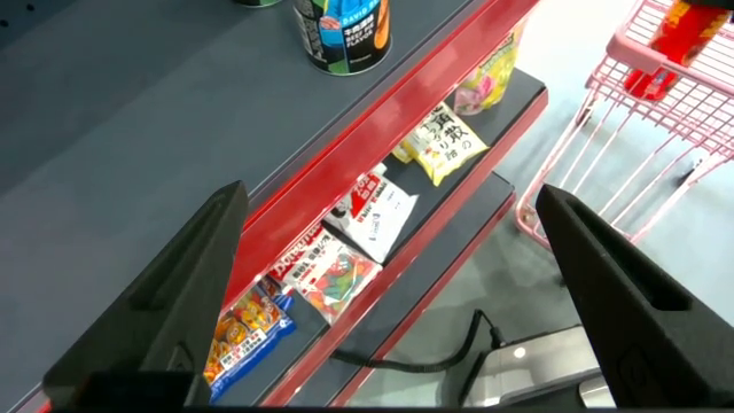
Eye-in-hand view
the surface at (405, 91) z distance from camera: 28.1 centimeters
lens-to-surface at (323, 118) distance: 26.3 centimeters
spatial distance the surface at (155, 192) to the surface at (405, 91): 19.2 centimeters
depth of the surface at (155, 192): 25.7 centimeters
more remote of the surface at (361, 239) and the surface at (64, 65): The surface at (361, 239)
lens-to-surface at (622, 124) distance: 125.5 centimeters
